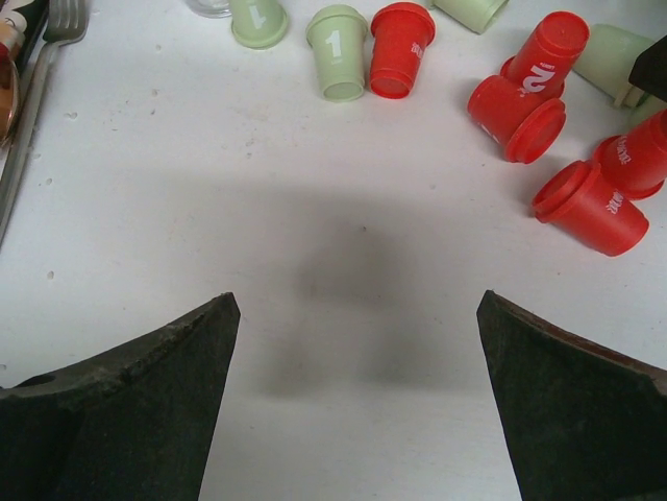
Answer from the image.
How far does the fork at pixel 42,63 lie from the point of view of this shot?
25.3 cm.

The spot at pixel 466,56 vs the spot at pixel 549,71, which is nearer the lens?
The spot at pixel 549,71.

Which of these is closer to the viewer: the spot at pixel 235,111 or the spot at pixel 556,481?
The spot at pixel 556,481.

